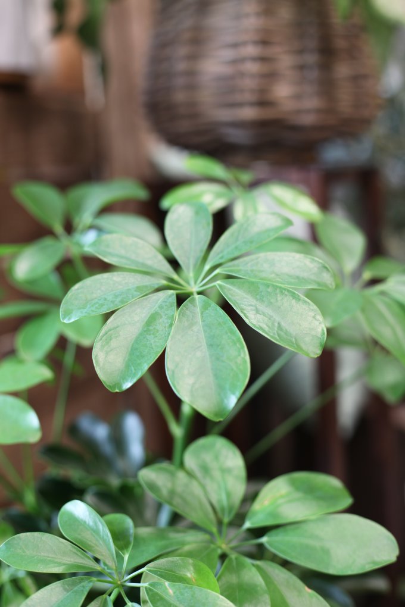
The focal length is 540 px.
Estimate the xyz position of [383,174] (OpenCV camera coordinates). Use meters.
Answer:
(0.42, -0.30, 1.27)

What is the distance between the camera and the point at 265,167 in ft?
3.12

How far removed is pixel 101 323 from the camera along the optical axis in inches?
17.9

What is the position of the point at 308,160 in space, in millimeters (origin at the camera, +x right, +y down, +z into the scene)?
(178, -240, 910)

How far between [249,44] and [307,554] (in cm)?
65

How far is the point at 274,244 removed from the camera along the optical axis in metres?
0.42

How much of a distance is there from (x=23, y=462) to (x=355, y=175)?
826mm

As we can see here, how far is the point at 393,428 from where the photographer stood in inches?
42.5

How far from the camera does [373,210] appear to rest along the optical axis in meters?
1.12

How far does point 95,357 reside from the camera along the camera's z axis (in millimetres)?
251

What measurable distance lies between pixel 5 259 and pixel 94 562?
64 cm

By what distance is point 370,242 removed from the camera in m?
1.15

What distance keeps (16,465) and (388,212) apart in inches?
37.3

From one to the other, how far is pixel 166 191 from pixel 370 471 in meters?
0.98

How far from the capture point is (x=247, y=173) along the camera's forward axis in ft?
1.96

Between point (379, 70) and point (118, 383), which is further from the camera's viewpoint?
point (379, 70)

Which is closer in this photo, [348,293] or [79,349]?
[348,293]

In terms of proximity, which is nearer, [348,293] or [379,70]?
[348,293]

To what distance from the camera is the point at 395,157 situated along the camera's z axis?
1.24 m

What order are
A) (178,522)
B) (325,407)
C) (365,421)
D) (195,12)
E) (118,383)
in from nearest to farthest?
1. (118,383)
2. (178,522)
3. (195,12)
4. (325,407)
5. (365,421)

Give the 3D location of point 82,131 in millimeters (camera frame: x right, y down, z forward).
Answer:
(-256, -367, 1156)

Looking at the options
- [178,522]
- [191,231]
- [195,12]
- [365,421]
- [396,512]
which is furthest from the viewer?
[365,421]

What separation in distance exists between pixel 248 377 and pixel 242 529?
15cm
